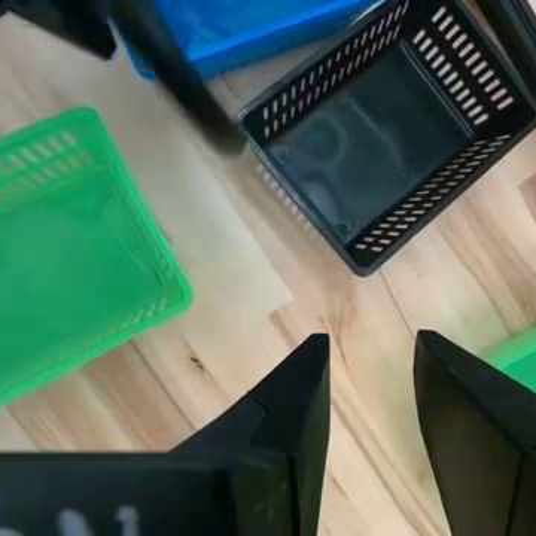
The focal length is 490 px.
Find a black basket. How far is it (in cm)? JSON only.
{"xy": [383, 127], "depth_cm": 33.5}
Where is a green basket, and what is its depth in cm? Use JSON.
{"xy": [12, 270], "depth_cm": 28.6}
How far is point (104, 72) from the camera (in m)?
0.31
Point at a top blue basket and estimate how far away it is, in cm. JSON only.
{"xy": [227, 24], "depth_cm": 32.0}
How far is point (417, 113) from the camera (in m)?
0.34
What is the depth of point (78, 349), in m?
0.28
